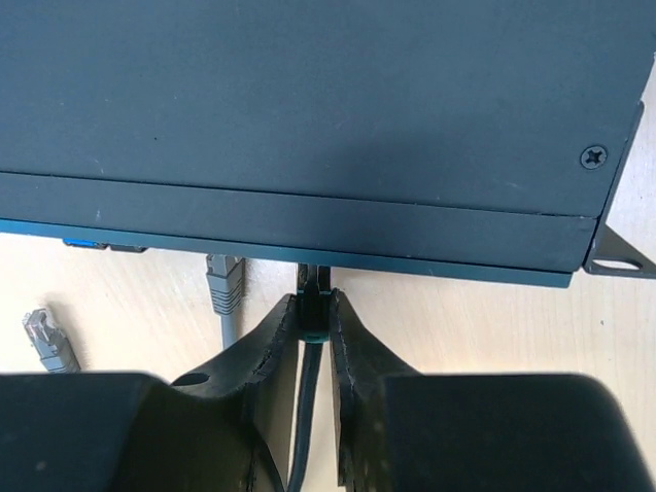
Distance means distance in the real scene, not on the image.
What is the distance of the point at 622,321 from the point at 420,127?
12.4 centimetres

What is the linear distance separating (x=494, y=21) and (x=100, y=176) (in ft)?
0.357

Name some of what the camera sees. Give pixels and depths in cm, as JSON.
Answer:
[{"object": "loose grey plug", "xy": [47, 342], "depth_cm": 19.1}]

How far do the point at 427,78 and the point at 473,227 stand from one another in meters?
0.038

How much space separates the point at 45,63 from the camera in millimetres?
104

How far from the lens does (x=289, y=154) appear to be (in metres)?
0.105

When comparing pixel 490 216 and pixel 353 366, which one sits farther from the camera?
pixel 490 216

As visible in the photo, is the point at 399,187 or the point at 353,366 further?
the point at 399,187

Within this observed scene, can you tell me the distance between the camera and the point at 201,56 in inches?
3.86

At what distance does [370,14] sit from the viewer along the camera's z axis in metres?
0.090

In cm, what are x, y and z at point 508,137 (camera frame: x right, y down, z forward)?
(4.2, -2.6, 9.5)

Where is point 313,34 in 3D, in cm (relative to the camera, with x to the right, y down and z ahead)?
(-0.3, -4.8, 9.3)

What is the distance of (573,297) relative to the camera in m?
0.155

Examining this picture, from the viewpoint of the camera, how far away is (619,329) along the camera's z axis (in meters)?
0.158

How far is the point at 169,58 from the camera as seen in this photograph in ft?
0.326

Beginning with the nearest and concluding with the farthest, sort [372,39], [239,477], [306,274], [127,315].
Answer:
1. [239,477]
2. [372,39]
3. [306,274]
4. [127,315]

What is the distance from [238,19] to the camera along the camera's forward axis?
0.094m

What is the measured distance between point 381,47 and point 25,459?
94mm
